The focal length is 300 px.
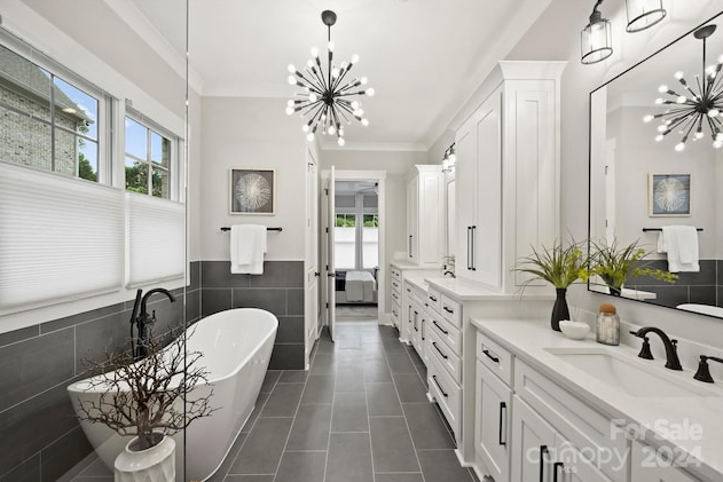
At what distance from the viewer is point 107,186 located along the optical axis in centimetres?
86

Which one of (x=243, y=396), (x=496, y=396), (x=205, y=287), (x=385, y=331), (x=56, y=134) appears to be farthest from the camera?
(x=385, y=331)

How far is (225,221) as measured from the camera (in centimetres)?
309

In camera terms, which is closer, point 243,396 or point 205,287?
point 243,396

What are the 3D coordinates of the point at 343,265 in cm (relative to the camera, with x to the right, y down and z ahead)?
(-50, 65, 806)

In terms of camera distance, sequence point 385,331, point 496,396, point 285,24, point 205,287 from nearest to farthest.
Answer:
point 496,396 < point 285,24 < point 205,287 < point 385,331

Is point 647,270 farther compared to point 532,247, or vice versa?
point 532,247

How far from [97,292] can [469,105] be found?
8.28ft

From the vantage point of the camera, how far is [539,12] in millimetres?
1934

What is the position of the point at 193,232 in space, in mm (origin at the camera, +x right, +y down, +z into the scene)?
(-1642, -77, 2924)

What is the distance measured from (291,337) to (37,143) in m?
2.76

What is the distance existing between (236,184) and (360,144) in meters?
2.41

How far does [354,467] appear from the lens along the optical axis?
177 cm

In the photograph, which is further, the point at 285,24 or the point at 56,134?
the point at 285,24

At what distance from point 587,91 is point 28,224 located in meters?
2.36

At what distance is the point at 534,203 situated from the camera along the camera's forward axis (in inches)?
72.9

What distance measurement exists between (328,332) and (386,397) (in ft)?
6.44

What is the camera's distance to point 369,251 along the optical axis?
813 centimetres

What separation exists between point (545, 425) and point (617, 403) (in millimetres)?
385

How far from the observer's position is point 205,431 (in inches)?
61.7

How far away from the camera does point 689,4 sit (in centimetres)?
114

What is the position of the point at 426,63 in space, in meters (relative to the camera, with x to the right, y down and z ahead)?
(0.58, -1.59, 2.70)

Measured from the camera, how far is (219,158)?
10.2 feet
